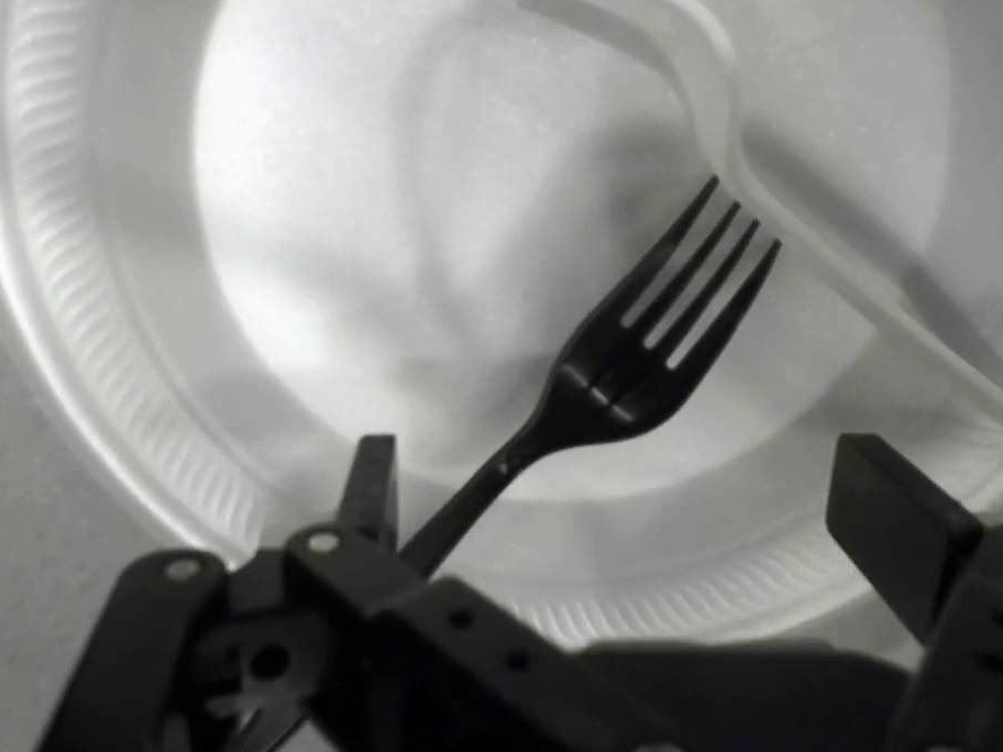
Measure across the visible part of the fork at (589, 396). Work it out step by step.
Real span ≈ 2.4 cm
Endpoints: (553, 363), (634, 437)
Apparent span = √((634 − 553)² + (437 − 363)²) = 110 px
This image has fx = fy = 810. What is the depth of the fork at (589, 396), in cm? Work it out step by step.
Depth = focal length × real span ÷ apparent span = 810 × 2.4 ÷ 110 = 17.7 cm
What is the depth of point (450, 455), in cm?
19.8
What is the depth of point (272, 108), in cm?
16.5
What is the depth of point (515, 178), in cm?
17.1
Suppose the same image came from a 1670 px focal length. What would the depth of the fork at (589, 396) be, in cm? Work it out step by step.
Depth = focal length × real span ÷ apparent span = 1670 × 2.4 ÷ 110 = 36.4 cm
